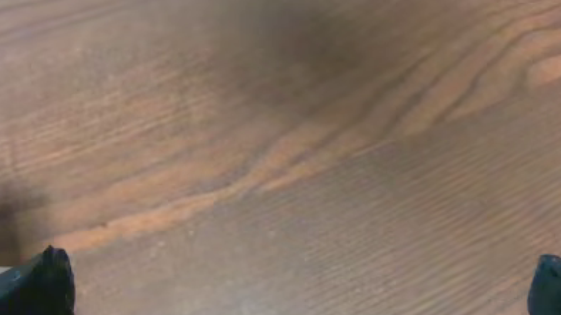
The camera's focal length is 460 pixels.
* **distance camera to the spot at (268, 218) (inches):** 13.3
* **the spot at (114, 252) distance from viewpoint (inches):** 13.5
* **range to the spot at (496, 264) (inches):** 12.5
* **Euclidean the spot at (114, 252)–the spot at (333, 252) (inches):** 6.2
